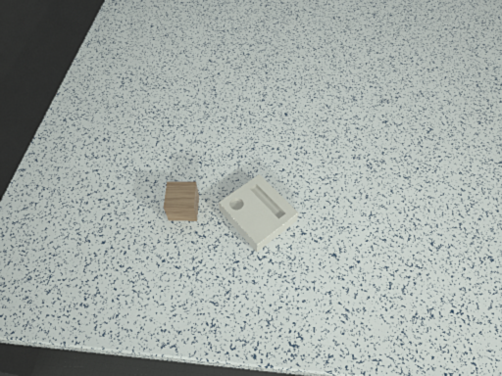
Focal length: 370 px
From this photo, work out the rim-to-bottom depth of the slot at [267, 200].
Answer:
Approx. 0.6 cm.
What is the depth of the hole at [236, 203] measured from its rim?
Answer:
Approx. 0.7 cm.
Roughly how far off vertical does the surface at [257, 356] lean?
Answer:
Approx. 90°.
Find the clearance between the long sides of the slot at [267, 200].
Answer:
Approx. 1.1 cm.
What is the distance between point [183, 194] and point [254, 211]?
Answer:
Approx. 8.1 cm.
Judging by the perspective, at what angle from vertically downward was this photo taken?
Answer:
Approx. 32°.
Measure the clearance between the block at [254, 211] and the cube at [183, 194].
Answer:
Approx. 2.5 cm.
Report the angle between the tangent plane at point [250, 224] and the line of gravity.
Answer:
Approx. 90°.
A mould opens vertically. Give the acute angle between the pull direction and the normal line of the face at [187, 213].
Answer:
Approx. 90°.
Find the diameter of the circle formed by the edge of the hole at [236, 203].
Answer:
Approx. 1.6 cm.
